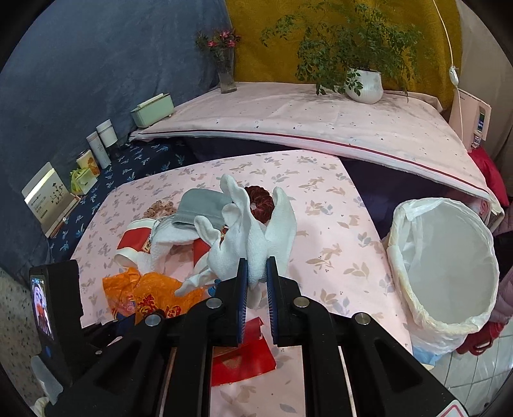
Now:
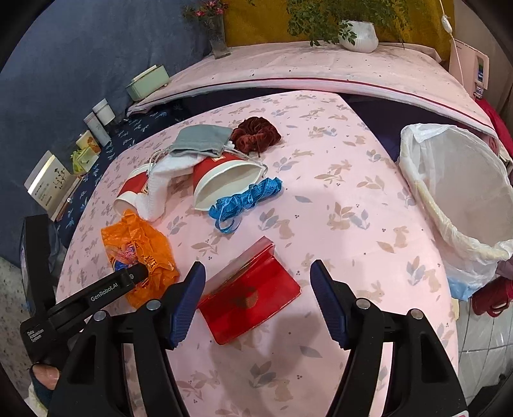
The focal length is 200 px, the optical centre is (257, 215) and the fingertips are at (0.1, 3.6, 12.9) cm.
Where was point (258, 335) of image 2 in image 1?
[246, 394]
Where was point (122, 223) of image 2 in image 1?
[123, 277]
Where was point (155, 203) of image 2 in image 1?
[156, 267]
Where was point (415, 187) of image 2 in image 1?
[397, 276]
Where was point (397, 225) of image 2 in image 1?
[374, 311]
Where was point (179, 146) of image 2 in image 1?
[182, 218]
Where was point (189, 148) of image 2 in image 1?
[191, 222]
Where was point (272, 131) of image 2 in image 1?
[271, 206]
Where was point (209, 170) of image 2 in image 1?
[209, 250]
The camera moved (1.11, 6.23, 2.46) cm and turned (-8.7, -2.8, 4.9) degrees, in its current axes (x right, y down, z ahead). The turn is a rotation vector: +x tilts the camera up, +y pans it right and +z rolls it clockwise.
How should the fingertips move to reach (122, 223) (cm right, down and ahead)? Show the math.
Match in image 1: (123, 277)
Lens distortion: too large to triangulate
Depth ≈ 23.2 cm
Right of the camera ≈ -19.0 cm
Down from the camera ≈ 1.1 cm
Offset = (right, down, depth) - fingertips = (-19.0, 1.1, 23.2) - (0.1, 3.6, 12.9) = (-19.1, -2.5, 10.3) cm
If I closed now, would that point be between the fingertips? no
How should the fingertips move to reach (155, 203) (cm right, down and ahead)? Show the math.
Match in image 1: (156, 267)
Lens distortion: too large to triangulate
Depth ≈ 23.9 cm
Right of the camera ≈ -13.6 cm
Down from the camera ≈ -1.6 cm
Offset = (right, down, depth) - fingertips = (-13.6, -1.6, 23.9) - (0.1, 3.6, 12.9) = (-13.7, -5.2, 11.0) cm
If I closed now, would that point be between the fingertips? no
